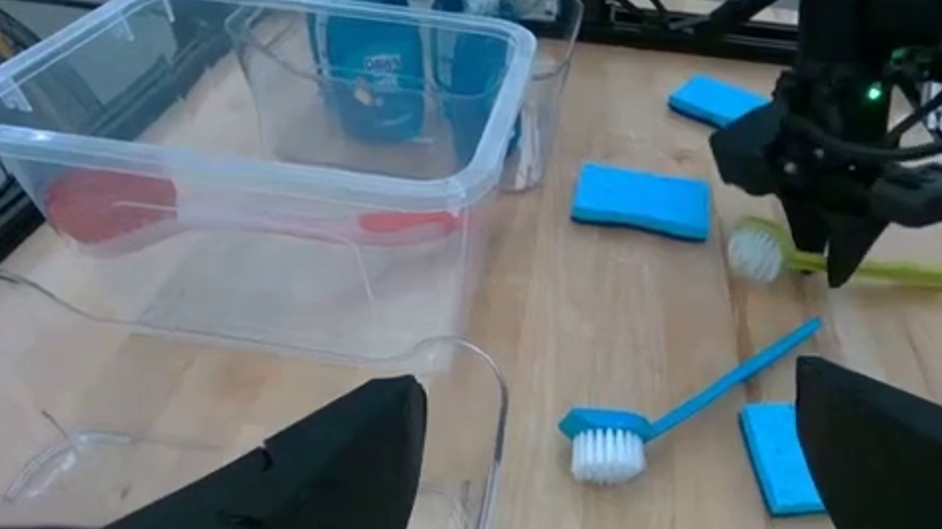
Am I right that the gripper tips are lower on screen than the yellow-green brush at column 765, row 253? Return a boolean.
True.
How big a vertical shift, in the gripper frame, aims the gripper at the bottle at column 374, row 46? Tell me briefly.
Approximately 5.2 cm up.
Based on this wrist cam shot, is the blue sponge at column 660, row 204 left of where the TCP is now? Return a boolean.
false
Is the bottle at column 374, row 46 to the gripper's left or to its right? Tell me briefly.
For the bottle at column 374, row 46, it's left.
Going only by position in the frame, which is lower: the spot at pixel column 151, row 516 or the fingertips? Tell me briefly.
In the frame, the spot at pixel column 151, row 516 appears lower than the fingertips.
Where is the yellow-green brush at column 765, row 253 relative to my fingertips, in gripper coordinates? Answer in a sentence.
The gripper should go 14.2 cm to the right, 8.4 cm down and 32.7 cm forward.
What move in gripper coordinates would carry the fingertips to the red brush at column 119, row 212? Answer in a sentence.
Shift 22.2 cm to the left, 2.4 cm down and 20.9 cm forward.
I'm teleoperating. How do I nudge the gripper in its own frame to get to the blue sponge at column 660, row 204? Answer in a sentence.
It's 7.8 cm to the right, 6.4 cm down and 38.7 cm forward in the gripper's frame.
